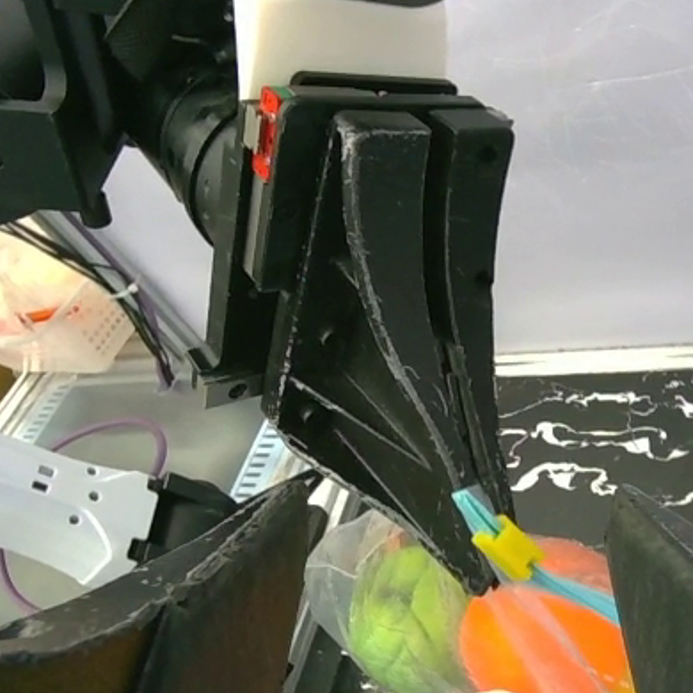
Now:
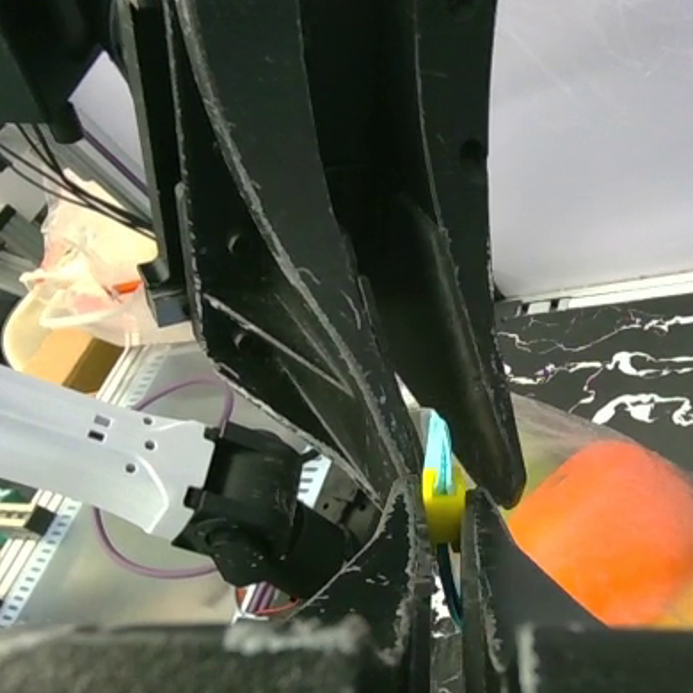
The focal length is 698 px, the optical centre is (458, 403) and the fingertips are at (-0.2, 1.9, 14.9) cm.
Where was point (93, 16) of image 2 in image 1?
[128, 114]
